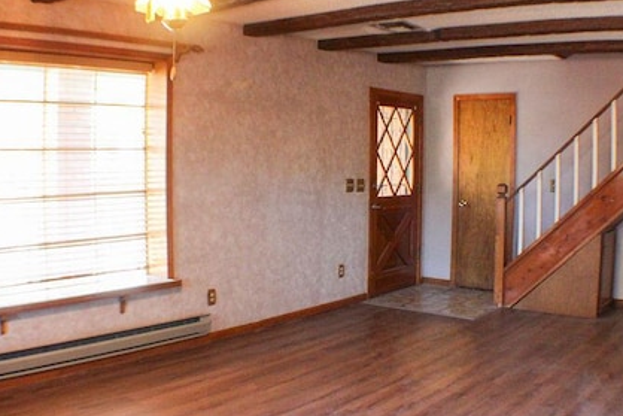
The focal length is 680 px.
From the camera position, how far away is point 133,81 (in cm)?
502

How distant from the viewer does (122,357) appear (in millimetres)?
4843

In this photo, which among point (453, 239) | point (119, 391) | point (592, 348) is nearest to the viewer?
point (119, 391)

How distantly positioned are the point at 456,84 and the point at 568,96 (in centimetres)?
123

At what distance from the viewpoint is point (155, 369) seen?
4731 mm

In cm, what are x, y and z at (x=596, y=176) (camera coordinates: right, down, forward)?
(278, -30, 655)

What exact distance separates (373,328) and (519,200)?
2.32m

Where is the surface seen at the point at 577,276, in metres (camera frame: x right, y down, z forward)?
(2.50, 0.64, 6.31)

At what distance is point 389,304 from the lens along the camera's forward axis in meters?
6.82

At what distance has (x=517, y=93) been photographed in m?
7.13

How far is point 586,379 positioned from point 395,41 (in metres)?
3.08

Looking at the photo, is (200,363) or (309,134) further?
(309,134)

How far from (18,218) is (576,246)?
475 centimetres

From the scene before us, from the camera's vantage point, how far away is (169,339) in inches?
200

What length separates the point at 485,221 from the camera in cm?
746

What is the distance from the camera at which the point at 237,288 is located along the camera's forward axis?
18.5ft

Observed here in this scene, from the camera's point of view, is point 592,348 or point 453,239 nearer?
point 592,348

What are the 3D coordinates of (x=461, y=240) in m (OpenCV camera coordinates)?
(1.69, 0.37, 7.61)

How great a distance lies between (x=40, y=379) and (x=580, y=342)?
159 inches

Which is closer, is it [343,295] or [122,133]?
[122,133]

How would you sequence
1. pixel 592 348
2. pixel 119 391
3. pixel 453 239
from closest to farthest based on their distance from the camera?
pixel 119 391 < pixel 592 348 < pixel 453 239

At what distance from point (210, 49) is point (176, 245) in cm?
153

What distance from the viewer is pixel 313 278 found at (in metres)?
6.40
